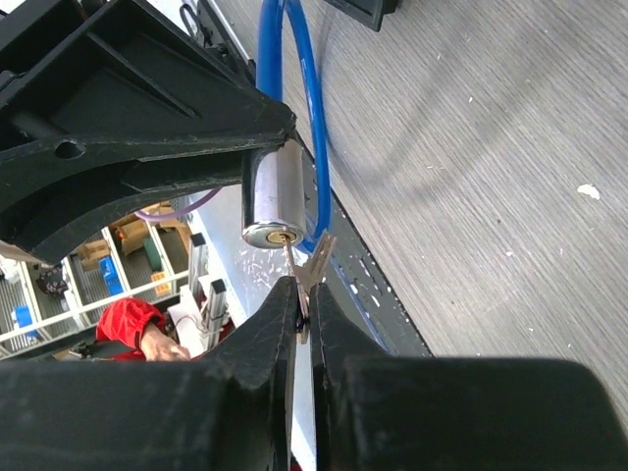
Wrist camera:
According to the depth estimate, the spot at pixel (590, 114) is 20 centimetres from the camera.
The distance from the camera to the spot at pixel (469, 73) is 24 centimetres.
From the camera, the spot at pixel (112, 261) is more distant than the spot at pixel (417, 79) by 358 centimetres.
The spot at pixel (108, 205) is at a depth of 18 centimetres.
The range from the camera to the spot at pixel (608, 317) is 22 centimetres.
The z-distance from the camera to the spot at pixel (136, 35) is 17 centimetres.
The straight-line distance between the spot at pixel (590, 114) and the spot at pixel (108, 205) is 22 centimetres.
